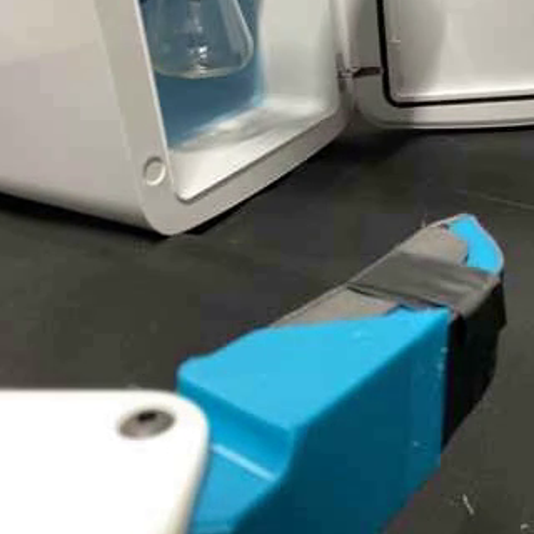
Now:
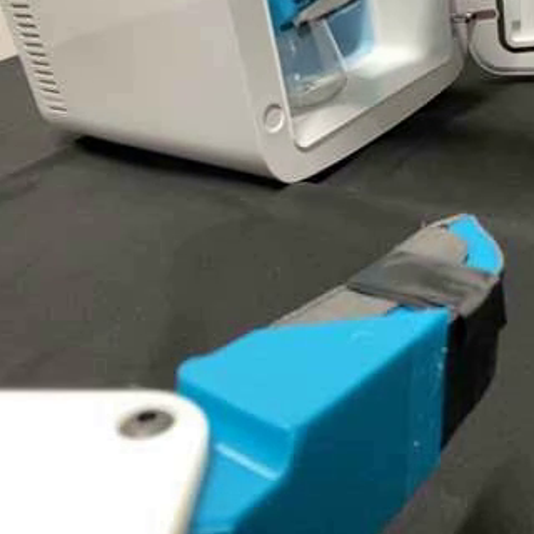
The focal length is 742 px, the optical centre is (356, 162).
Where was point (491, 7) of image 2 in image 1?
[376, 64]
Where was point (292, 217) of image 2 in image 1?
[170, 270]
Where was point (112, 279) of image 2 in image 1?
out of view
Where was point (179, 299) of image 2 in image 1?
[44, 357]
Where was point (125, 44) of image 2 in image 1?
[2, 91]
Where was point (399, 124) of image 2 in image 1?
[286, 175]
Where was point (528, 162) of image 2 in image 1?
[404, 215]
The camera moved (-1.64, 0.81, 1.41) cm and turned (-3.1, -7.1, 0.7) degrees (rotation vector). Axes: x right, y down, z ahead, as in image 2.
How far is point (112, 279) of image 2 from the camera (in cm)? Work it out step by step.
Same point in image 1: out of view, so can't triangulate
Depth by eye ≈ 42.9 cm
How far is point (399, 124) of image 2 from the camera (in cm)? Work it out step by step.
Same point in image 1: (286, 175)
Lens distortion: small
With the camera's turn undone = (286, 175) rotated by (3.1, 7.1, -0.7) degrees = (378, 135)
Disparity in x = 378 - 399 = -21 px
Pixels from centre = 378 - 356 = 22 px
Depth = (focal length × move right - pixels from centre × move ahead) / disparity = (742 × (-1.64) - 22 × 1.41) / (-21) = (-1216.88 - 31.02) / (-21) = -1247.9 / (-21) = 59.4 cm
